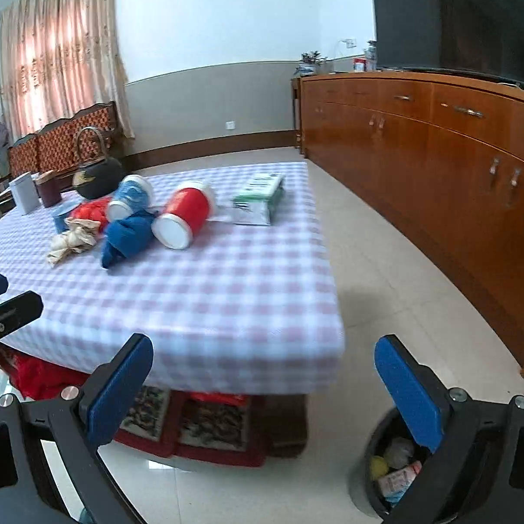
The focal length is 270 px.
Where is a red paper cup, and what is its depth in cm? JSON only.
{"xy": [186, 211], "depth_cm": 32.0}
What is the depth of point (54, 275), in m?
0.312
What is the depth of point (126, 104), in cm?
209.5
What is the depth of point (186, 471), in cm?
43.8
